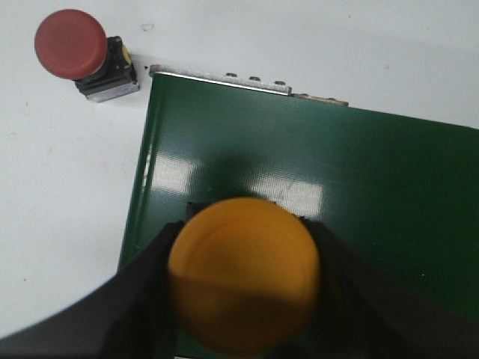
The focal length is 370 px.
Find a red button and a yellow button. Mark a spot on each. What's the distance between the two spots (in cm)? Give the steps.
Red button: at (70, 39), depth ≈ 19.8 cm
Yellow button: at (243, 265), depth ≈ 9.5 cm
Difference across the image ≈ 13.0 cm
Depth difference = 19.8 - 9.5 = 10.3 cm
Distance = √(difference across the image² + depth difference²) = √(13.0² + 10.3²) = 16.6 cm
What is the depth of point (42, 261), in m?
0.266
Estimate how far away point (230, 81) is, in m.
0.204
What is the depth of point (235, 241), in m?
0.097
